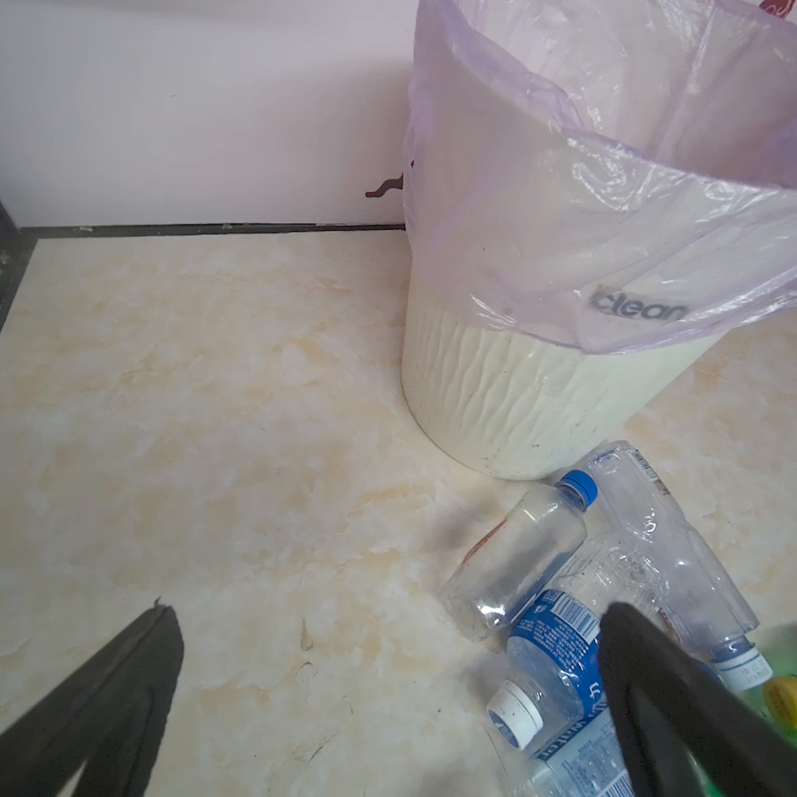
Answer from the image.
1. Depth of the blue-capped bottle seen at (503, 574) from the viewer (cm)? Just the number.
32.6
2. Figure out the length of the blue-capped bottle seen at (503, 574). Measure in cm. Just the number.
16.7
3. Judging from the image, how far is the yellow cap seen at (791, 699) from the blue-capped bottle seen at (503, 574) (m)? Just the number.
0.212
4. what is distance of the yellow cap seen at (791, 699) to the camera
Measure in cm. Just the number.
31.2
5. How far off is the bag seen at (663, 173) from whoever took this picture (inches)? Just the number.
6.9
